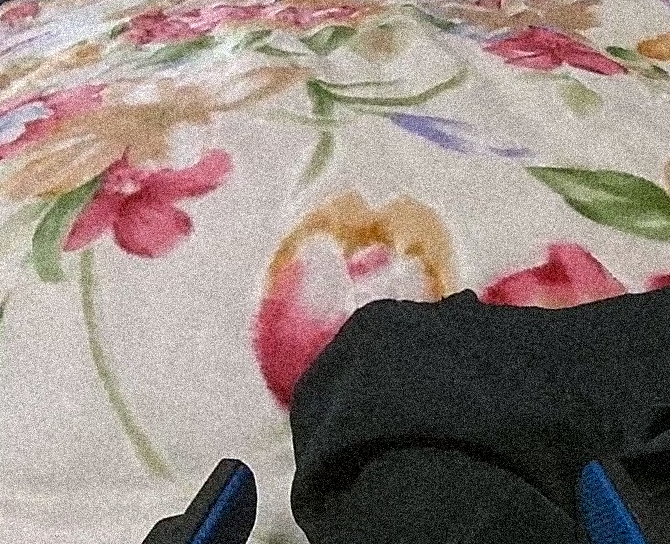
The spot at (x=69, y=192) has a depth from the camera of 27.4 cm.
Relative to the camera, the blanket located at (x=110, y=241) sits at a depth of 23.2 cm.
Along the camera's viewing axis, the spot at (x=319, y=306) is 19.2 cm out.
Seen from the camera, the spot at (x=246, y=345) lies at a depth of 17.9 cm.
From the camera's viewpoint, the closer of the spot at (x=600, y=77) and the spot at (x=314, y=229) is the spot at (x=314, y=229).
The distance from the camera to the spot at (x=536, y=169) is 26.2 cm.
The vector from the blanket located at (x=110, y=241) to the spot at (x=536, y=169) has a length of 21.9 cm.
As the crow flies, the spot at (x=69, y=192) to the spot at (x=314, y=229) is 15.7 cm.
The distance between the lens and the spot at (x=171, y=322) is 19.0 cm.
